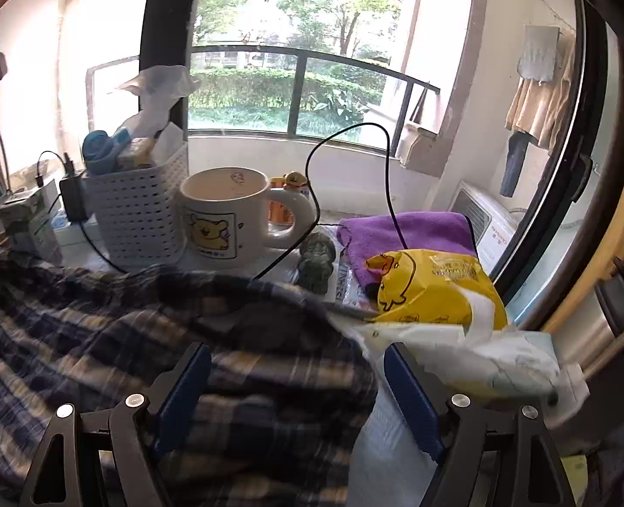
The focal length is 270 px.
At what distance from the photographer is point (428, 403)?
68 millimetres

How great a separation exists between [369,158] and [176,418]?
188.6 centimetres

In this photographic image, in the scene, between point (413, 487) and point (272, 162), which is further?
point (272, 162)

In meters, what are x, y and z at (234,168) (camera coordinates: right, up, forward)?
(-0.089, 0.102, 0.294)

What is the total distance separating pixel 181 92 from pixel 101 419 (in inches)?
12.37

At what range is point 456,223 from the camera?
13.37 inches

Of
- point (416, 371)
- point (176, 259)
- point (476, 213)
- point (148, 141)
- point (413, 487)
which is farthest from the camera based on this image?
point (476, 213)

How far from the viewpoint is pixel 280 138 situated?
1.70m

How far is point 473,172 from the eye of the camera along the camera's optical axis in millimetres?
1673

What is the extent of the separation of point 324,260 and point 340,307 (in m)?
0.04

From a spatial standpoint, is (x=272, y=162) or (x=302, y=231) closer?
(x=302, y=231)

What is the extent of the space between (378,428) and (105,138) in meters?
0.33

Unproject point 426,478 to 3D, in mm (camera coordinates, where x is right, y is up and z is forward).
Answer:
(84, -153, 123)

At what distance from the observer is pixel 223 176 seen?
29.1 centimetres

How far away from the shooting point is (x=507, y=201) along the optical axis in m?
1.46

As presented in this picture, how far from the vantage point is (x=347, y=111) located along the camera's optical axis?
5.419 feet

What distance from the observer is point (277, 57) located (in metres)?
1.34

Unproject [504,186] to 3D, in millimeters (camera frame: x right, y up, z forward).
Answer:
(1161, 428, 1274)

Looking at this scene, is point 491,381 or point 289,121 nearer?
point 491,381

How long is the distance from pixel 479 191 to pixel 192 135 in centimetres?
204.6

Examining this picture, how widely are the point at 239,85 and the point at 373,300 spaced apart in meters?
1.73

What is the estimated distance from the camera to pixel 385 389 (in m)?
0.18

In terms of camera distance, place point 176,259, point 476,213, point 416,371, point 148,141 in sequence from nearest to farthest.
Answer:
point 416,371
point 148,141
point 176,259
point 476,213
